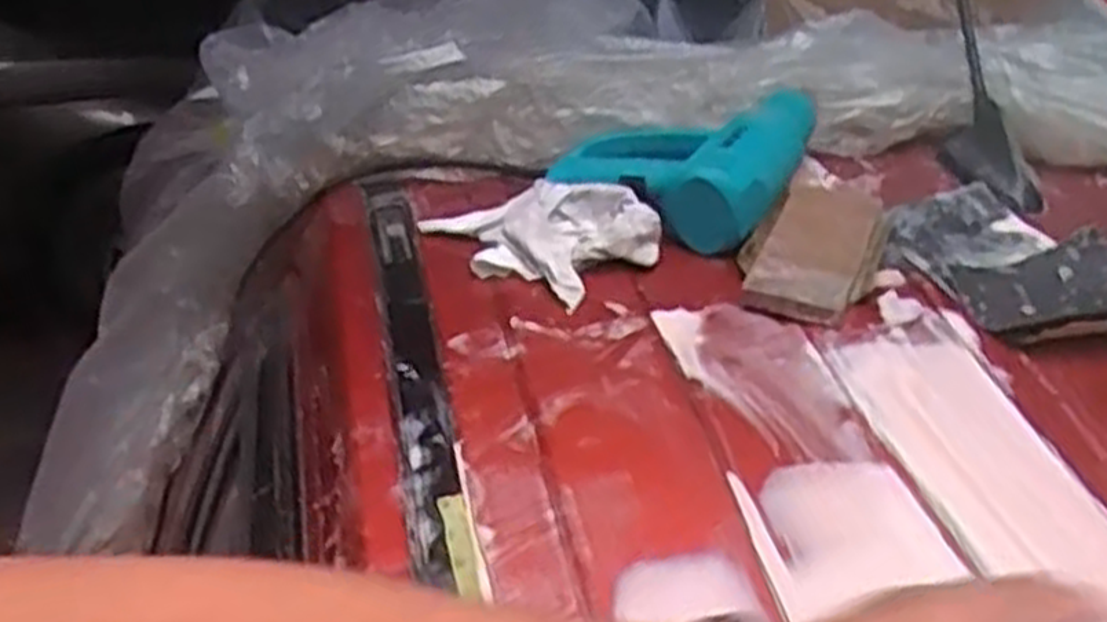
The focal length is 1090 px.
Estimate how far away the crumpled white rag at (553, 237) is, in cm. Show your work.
Edge pixels: (417, 223), (659, 257)
Actual size across the line of sight ≈ 19.9 cm
Size in pixels = √((659 - 417)² + (257 - 223)²) = 244 px
Distance = focal length · actual size / size in pixels = 1090 · 19.9 / 244 = 88.9 cm
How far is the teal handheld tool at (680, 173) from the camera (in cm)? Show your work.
Edge pixels: (545, 179), (814, 110)
Actual size across the line of sight ≈ 24.9 cm
Size in pixels = √((814 - 545)² + (179 - 110)²) = 278 px
Distance = focal length · actual size / size in pixels = 1090 · 24.9 / 278 = 97.6 cm
